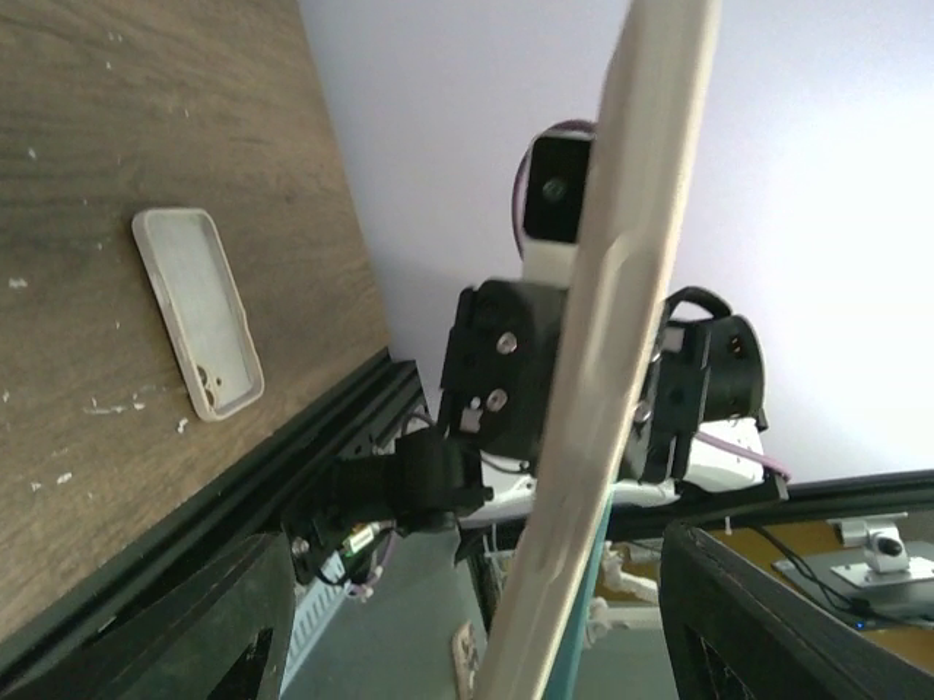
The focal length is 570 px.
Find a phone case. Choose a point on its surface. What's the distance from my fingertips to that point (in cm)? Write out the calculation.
Where the fingertips would meet: at (476, 563), depth ≈ 9.5 cm
Phone case: at (180, 247), depth ≈ 40.7 cm
Forward = object depth - fingertip depth = 40.7 - 9.5 = 31.2 cm
Right of the fingertips ≈ -21.1 cm
Down from the fingertips ≈ -11.2 cm
Distance = sqrt(forward^2 + right^2 + down^2) = sqrt(31.2^2 + (-21.1)^2 + (-11.2)^2) = 39.3 cm
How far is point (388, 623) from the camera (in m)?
0.614
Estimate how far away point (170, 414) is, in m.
0.378
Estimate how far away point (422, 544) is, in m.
0.742
